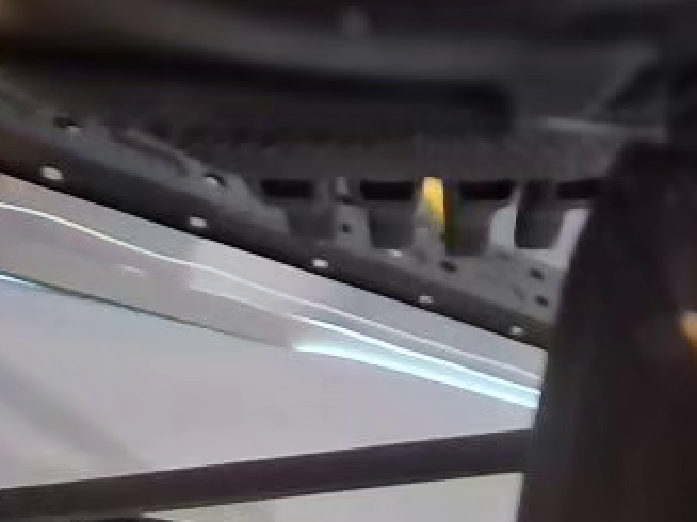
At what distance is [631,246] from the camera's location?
0.05m

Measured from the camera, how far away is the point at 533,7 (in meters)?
0.04

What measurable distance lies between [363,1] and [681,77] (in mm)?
25

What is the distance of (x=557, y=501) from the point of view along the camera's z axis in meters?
0.06

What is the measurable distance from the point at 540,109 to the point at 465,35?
0.034 ft

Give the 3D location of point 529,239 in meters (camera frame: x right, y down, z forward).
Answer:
(0.033, -0.004, 0.112)

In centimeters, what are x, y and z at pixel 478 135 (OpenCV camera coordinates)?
(1.2, -1.1, 5.9)

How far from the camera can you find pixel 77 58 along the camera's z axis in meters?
0.05

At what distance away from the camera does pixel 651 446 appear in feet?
0.16

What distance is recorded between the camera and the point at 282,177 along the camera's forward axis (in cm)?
7.9

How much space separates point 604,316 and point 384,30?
2.9 cm

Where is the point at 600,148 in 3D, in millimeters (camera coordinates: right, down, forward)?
(24, -11, 58)

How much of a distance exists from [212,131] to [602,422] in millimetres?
44

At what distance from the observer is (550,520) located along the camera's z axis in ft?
0.19

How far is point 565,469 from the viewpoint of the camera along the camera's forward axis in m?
0.06

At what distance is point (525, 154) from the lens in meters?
0.06

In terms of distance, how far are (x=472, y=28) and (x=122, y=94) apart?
3.0 centimetres

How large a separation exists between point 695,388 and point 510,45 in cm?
2.9
